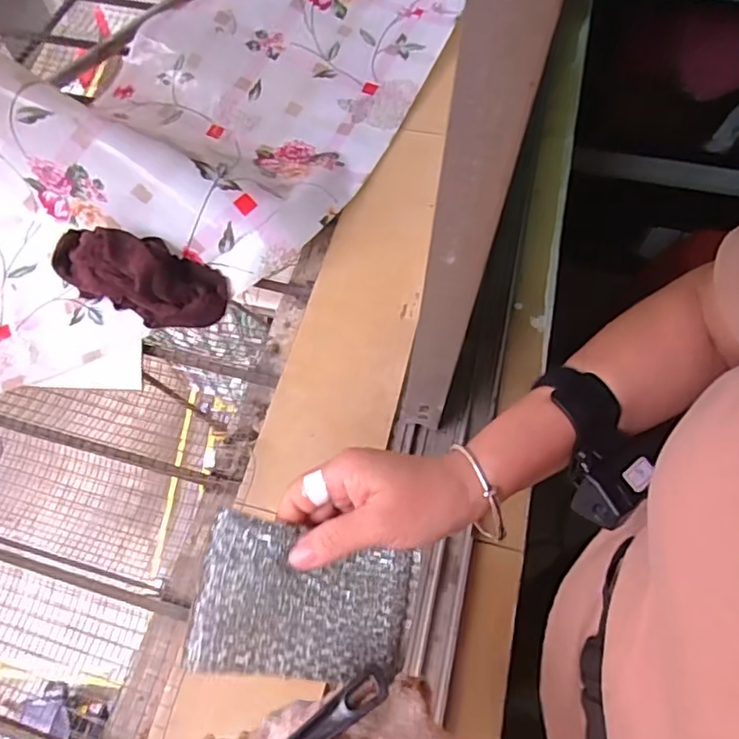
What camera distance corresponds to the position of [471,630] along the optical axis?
47.7 cm

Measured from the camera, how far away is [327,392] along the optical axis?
1.833ft

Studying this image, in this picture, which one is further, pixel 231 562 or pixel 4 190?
pixel 4 190

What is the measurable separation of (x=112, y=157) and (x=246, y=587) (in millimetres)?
433

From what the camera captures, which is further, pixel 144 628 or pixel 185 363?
pixel 185 363

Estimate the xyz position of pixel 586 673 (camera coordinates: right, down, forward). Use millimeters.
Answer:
(135, 190, 384)

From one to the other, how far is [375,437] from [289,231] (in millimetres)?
230

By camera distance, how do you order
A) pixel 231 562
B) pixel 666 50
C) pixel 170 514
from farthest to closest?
pixel 666 50 > pixel 170 514 > pixel 231 562

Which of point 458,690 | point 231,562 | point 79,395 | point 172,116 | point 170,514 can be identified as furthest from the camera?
point 172,116

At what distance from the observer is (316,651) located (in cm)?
34.8

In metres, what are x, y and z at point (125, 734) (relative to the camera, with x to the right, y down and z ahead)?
(-0.186, 0.276, 0.452)

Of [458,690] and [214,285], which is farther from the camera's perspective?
[214,285]

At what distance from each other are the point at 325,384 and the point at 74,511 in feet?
0.838

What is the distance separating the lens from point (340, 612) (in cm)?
35.0

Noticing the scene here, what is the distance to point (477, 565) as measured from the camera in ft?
1.615

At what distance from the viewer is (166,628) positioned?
48.3 centimetres

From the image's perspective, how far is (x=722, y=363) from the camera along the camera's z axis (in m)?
0.390

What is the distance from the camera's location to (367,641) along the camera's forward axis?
1.157 feet

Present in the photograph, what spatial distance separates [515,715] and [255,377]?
43.6 cm

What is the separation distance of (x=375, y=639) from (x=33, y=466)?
14.98 inches

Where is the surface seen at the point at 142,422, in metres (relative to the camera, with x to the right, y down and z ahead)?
(-0.223, 0.051, 0.569)

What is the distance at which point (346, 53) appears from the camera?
763 millimetres

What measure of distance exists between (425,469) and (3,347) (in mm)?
459
